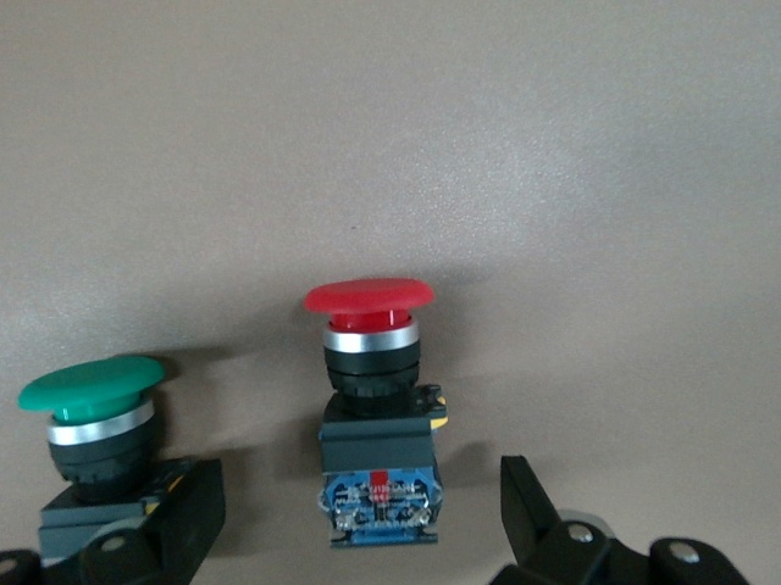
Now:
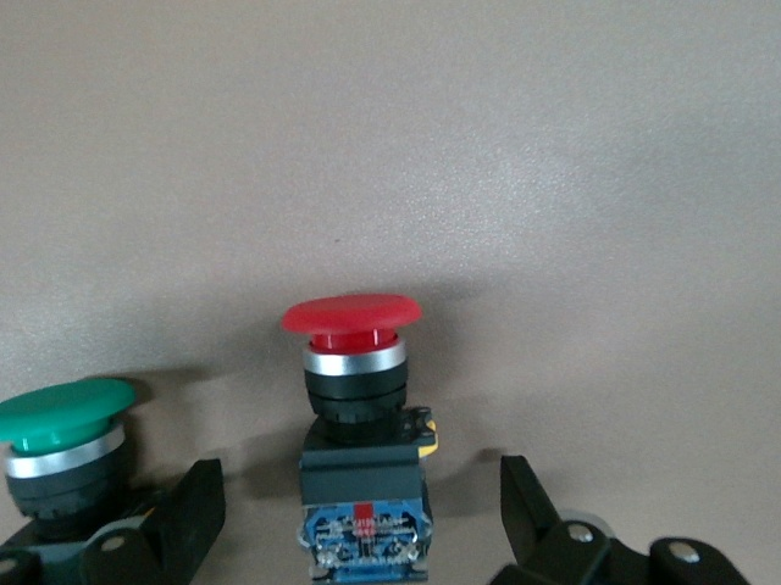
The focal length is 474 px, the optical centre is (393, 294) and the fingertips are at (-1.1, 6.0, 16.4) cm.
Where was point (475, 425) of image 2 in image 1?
[481, 402]
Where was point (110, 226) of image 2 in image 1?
[138, 212]
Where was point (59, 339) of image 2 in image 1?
[90, 319]
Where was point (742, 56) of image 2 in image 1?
[739, 55]
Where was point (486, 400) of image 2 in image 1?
[492, 379]
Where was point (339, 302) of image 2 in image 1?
[356, 285]
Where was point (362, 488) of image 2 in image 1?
[378, 457]
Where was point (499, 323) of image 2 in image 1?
[505, 307]
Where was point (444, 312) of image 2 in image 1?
[454, 296]
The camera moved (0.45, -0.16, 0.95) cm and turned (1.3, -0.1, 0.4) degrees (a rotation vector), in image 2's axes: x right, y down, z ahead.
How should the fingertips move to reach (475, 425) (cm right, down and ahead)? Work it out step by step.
In image 1: (481, 402)
Lens distortion: small
Corrected for the turn = (481, 402) rotated by (-1.3, 0.1, -0.4) degrees = (483, 413)
Shift in y = 413 - 425 = -12 px
Pixels from centre = 413 - 294 = 119 px
Depth = (focal length * move down - pixels from centre * move ahead) / shift = (474 * (-0.16) - 119 * 0.95) / (-12) = (-75.84 - 113.05) / (-12) = -188.89 / (-12) = 15.7 cm
Right of the camera = (x - centre x) * depth / focal length = (475 - 393) * 15.7 / 474 = 2.7 cm
Down from the camera = (y - centre y) * depth / focal length = (425 - 294) * 15.7 / 474 = 4.3 cm
Offset = (right, down, depth) - fingertips = (2.7, 4.3, 15.7) - (-1.1, 6.0, 16.4) = (3.8, -1.7, -0.7) cm
Between the fingers? maybe
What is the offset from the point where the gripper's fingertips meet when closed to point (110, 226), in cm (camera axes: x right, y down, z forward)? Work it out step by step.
In image 1: (138, 212)
Lens distortion: small
Corrected for the turn = (138, 212) rotated by (-1.3, 0.1, -0.4) degrees = (139, 225)
Shift in x = 139 - 110 = 29 px
Pixels from centre = 139 - 393 = -254 px
Depth = (focal length * move right - pixels from centre * move ahead) / shift = (474 * 0.45 - (-254) * 0.95) / 29 = (213.3 - (-241.3)) / 29 = 454.6 / 29 = 15.7 cm
Right of the camera = (x - centre x) * depth / focal length = (110 - 393) * 15.7 / 474 = -9.4 cm
Down from the camera = (y - centre y) * depth / focal length = (226 - 294) * 15.7 / 474 = -2.3 cm
Offset = (right, down, depth) - fingertips = (-9.4, -2.3, 15.7) - (-1.1, 6.0, 16.4) = (-8.3, -8.3, -0.7) cm
Between the fingers? no
